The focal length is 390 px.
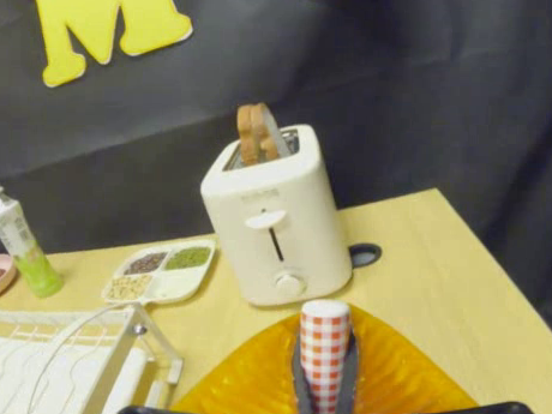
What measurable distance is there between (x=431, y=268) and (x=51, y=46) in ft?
2.65

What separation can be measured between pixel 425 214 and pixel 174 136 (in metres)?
0.46

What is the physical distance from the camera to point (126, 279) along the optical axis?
53.4 centimetres

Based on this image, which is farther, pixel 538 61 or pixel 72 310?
pixel 538 61

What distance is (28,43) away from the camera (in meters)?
0.62

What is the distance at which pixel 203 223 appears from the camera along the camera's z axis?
75.0 centimetres

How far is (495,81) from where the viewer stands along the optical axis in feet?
1.97

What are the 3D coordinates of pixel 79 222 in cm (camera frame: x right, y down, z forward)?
(-43.2, 5.1, 77.2)

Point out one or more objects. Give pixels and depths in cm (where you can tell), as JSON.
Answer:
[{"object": "orange ribbed plate", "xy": [406, 379]}, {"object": "green tube", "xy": [22, 240], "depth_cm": 50.9}, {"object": "white toaster", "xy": [277, 226], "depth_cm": 35.5}, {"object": "white wire dish rack", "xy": [4, 376]}, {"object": "wooden table", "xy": [496, 322], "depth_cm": 28.5}, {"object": "divided snack tray", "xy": [162, 271], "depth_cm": 53.1}]

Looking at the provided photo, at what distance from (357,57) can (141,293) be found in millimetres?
549

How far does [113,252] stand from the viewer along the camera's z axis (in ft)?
2.26

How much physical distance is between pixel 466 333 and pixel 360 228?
0.28 meters

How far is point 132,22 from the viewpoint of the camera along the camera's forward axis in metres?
0.60

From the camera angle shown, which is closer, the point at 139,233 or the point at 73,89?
the point at 73,89

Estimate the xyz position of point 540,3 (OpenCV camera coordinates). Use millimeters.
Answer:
(508, -447, 516)

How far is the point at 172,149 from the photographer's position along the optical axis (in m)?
0.70

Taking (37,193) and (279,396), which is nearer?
(279,396)

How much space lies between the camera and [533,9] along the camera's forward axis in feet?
1.72
